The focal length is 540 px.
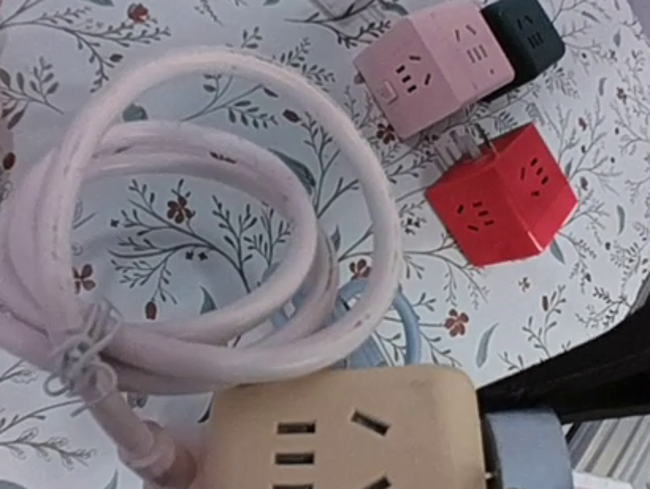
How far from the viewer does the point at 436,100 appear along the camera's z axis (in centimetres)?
28.6

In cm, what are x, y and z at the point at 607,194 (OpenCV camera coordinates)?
(24.6, -4.4, 42.6)

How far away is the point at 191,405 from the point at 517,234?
0.635 feet

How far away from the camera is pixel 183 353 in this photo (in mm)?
96

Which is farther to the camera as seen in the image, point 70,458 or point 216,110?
point 216,110

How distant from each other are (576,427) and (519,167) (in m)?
0.212

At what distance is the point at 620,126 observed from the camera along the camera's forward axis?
45.8cm

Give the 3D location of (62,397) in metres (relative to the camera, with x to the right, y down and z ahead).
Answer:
(-0.117, 0.068, 0.215)

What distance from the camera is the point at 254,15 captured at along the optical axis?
292 millimetres

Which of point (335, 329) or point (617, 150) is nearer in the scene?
point (335, 329)

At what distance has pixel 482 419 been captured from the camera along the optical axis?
11.1 cm

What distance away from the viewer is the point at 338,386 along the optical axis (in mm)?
105

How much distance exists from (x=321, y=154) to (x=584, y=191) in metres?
0.242

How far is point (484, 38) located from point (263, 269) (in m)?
0.182

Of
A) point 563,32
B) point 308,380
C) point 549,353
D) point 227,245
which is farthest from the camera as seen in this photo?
point 563,32

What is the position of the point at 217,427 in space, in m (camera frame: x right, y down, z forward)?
(-0.022, 0.037, 0.104)

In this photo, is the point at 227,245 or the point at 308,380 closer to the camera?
the point at 308,380

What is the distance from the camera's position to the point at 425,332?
1.016 ft

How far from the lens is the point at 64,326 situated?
0.287 feet

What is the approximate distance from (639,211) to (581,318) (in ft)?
0.487

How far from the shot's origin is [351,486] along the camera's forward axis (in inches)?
3.57

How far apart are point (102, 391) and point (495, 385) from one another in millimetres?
83

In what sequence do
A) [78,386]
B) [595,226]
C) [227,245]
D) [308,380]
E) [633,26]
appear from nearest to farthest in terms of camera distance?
[78,386] < [308,380] < [227,245] < [595,226] < [633,26]
